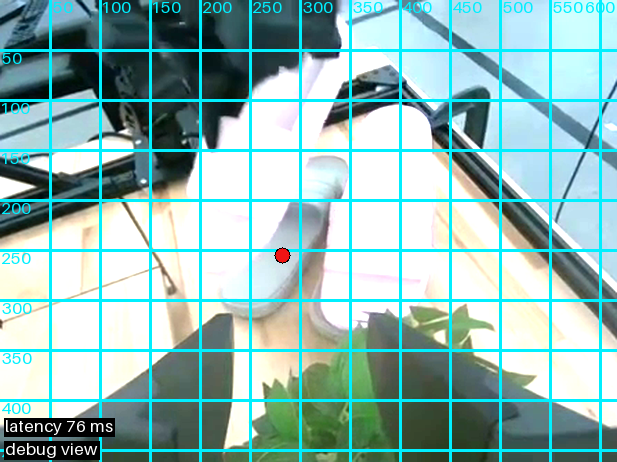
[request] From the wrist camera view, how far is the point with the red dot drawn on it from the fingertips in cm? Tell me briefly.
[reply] About 40.8 cm from the point with the red dot drawn on it.
